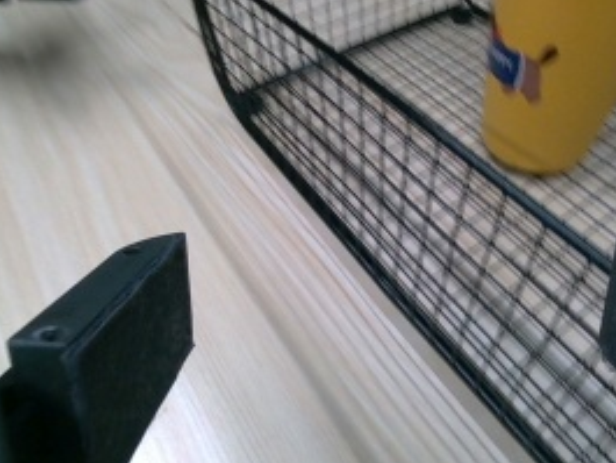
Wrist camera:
What's the z-distance of the spot at <80, 259> from the camera? Measure in inches. Digits only.
10.3
Let me know how far beyond the spot at <154, 129> the spot at <449, 19> sits along the viewing direction. Measure in inches. Digits only.
2.0
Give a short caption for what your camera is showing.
Yellow container in a black wire basket
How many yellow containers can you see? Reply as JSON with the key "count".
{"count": 1}
I'd like to know the distance between the spot at <154, 129> and the point at <568, 57>. Measure in inches. Digits only.
9.3
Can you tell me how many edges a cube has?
Twelve edges
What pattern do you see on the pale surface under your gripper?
It has a light wood-grain pattern of fine streaks.
